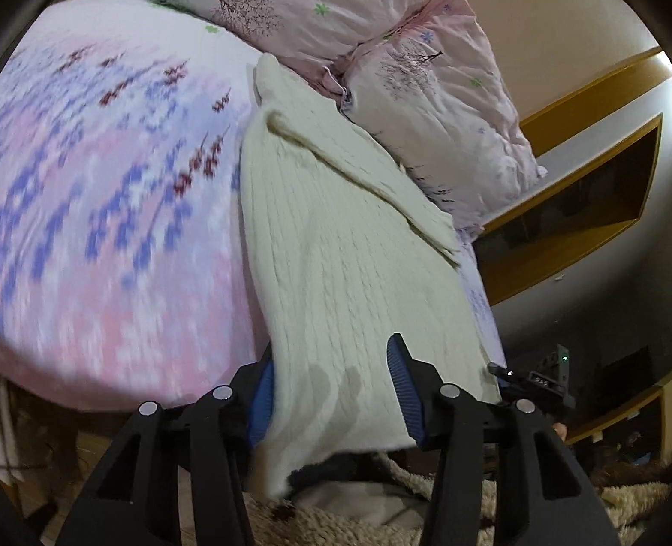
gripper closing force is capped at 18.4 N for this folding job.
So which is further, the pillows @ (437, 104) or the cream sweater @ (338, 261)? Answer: The pillows.
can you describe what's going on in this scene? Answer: a cream cable-knit garment is spread over a bed with a pink, purple and white patterned sheet, with pillows at the far end. two black gripper fingers with blue pads reach in from the bottom. wood-trimmed shelving or openings show on the right, where the room gets darker.
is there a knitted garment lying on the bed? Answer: yes, a knitted garment is laid out on the bed.
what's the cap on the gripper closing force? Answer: 18.4 N
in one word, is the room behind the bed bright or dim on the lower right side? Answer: dim
